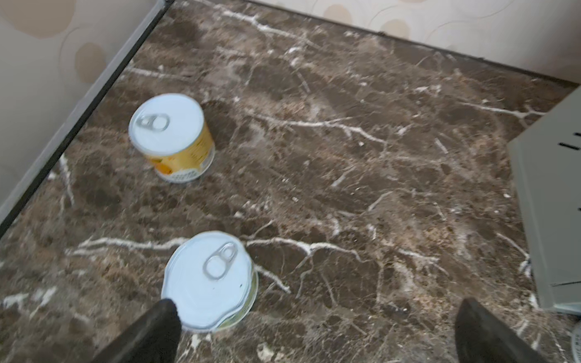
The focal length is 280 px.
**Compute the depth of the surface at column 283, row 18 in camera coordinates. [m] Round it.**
Approximately 0.48m.

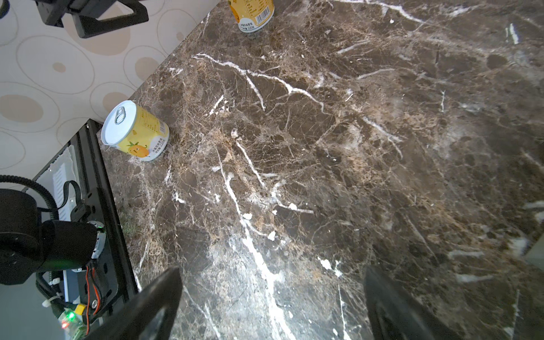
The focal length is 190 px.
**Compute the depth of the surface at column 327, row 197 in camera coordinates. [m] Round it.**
Approximately 0.21m.

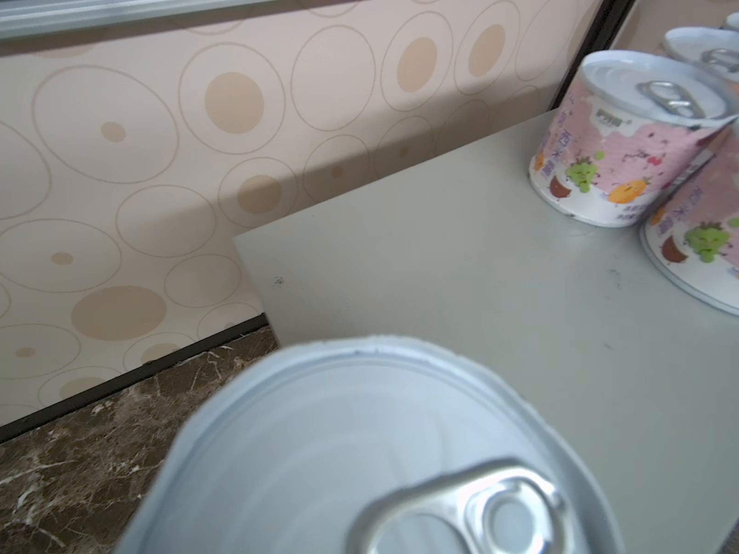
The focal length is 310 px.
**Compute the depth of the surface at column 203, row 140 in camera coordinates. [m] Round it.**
Approximately 0.33m.

